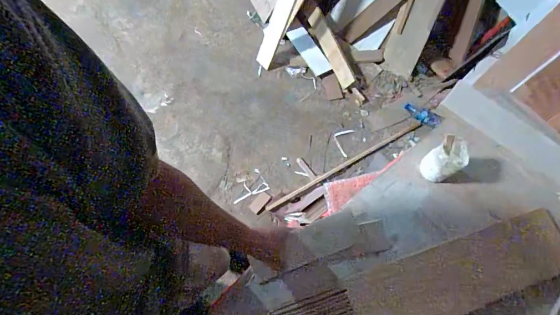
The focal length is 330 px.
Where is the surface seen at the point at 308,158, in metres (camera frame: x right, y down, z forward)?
(0.134, 0.007, 1.557)

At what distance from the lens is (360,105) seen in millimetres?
1668

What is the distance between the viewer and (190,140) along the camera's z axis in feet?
5.227

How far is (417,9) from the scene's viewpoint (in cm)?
152.4

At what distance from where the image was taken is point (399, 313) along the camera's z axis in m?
0.638

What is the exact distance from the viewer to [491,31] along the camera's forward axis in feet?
5.369

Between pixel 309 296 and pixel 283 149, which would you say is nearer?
pixel 309 296

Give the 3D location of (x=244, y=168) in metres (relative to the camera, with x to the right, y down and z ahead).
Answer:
(-0.167, 0.050, 1.543)

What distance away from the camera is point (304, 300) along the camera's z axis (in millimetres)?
649

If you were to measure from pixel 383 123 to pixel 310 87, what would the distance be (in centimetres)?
41.0

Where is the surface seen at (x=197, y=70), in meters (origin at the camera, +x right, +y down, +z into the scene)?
(-0.449, -0.473, 1.794)

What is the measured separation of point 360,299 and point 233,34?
1.630 meters

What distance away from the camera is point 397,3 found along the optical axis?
1.549 meters

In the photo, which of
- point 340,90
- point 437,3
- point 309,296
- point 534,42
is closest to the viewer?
point 309,296

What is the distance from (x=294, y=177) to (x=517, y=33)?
1.055 meters

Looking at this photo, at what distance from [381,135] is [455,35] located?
57.4cm

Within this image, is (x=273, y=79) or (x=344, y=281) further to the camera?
(x=273, y=79)

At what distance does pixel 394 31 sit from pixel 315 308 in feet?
4.777

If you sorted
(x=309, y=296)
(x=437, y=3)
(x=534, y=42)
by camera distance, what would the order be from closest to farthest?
(x=309, y=296) → (x=534, y=42) → (x=437, y=3)

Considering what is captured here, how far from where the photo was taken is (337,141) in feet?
5.284

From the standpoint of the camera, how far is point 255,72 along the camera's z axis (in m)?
1.738

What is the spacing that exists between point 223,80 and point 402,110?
3.055 feet

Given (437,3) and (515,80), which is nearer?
(515,80)
